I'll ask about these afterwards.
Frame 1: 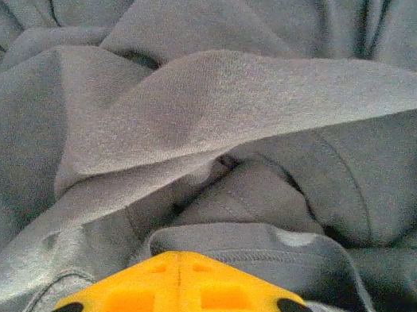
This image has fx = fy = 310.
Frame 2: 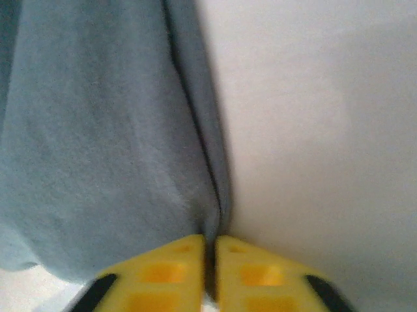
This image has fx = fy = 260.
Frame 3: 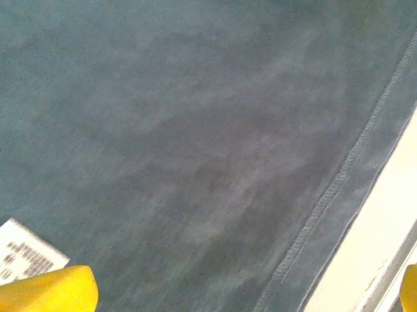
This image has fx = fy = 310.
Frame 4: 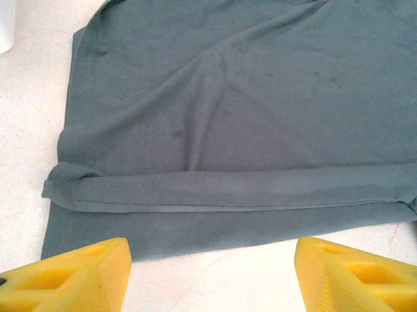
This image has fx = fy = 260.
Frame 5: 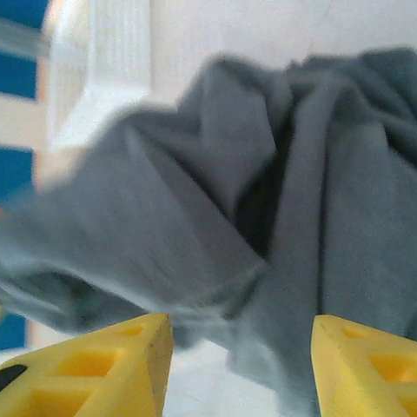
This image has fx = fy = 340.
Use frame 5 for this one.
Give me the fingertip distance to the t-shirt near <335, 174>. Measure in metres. 0.084 meters.
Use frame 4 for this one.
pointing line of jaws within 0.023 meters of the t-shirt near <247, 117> No.
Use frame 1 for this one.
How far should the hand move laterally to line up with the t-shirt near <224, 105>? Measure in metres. Right: 0.013 meters.
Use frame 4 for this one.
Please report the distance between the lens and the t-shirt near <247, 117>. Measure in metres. 0.303 meters.
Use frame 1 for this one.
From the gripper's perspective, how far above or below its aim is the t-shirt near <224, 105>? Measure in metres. Up: 0.044 meters.
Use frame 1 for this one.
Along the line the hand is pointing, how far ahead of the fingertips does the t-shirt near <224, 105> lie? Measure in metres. 0.022 meters.
